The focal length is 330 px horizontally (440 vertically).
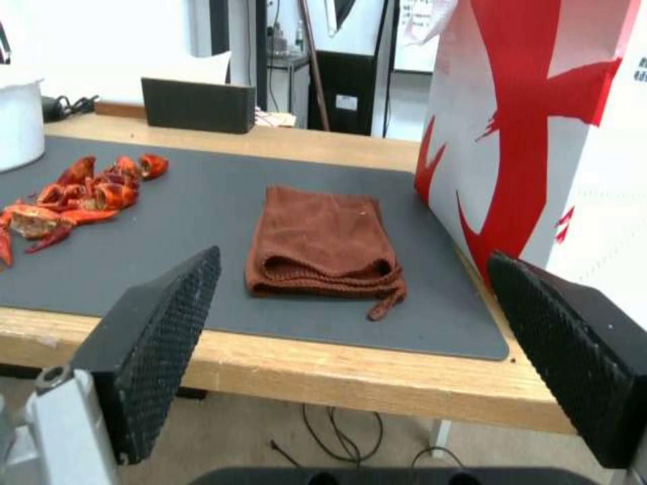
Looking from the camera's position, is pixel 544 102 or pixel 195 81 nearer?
pixel 544 102

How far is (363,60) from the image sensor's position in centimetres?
243.2

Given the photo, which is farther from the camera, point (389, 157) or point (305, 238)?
point (389, 157)

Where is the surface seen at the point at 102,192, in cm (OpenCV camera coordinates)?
(-24.9, -4.3, 36.7)

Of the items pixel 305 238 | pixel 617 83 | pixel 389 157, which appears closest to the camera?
pixel 617 83

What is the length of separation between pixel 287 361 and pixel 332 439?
0.978 m

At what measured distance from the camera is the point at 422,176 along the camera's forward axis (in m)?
0.471

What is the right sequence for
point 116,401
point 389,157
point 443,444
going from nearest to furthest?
point 116,401 → point 389,157 → point 443,444

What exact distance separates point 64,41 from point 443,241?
3.165ft

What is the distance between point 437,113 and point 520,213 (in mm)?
189

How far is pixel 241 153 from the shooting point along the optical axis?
60.8 cm

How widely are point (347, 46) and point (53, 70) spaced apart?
2011mm

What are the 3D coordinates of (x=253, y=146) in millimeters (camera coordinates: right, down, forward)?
(-139, -146, 650)

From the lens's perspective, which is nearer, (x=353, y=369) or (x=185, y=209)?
(x=353, y=369)

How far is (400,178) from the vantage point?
55.0cm

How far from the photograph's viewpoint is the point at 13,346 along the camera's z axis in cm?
21.8

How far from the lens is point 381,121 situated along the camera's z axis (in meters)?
2.666

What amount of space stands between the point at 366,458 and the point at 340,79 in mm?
2068

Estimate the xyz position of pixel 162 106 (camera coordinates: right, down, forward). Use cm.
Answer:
(-35.5, -22.8, 71.7)

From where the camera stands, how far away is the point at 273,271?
0.272 m

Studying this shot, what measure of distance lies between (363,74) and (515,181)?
7.856 ft

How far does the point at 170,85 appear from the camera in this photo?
0.701 meters

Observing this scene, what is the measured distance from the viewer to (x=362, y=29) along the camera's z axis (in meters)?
2.407
